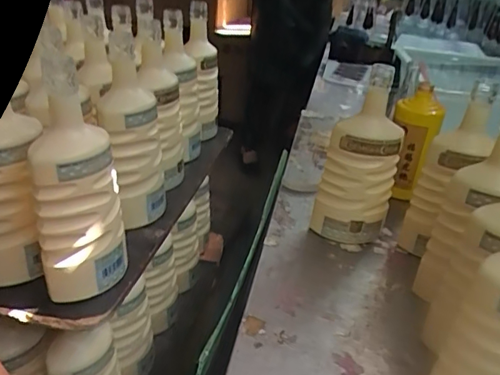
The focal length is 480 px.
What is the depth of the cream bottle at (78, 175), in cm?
47.7
